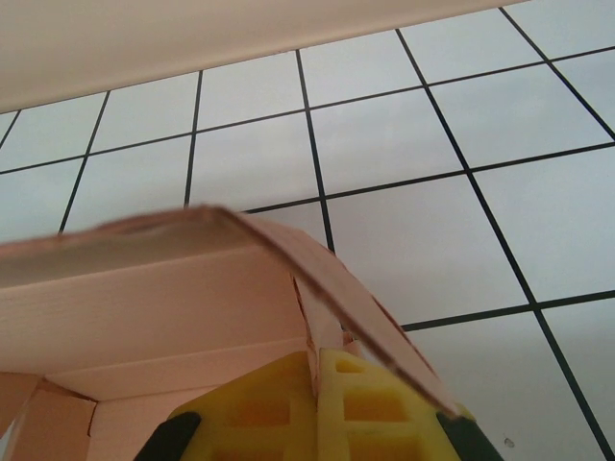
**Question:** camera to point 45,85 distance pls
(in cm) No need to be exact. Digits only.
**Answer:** 41

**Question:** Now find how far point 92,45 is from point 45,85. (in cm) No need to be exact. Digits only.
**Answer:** 8

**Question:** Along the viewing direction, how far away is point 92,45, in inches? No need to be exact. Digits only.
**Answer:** 15

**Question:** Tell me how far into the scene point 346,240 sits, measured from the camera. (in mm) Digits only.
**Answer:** 239

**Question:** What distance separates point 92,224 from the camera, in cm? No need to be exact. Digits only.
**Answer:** 28

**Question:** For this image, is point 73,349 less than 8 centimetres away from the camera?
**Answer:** Nope

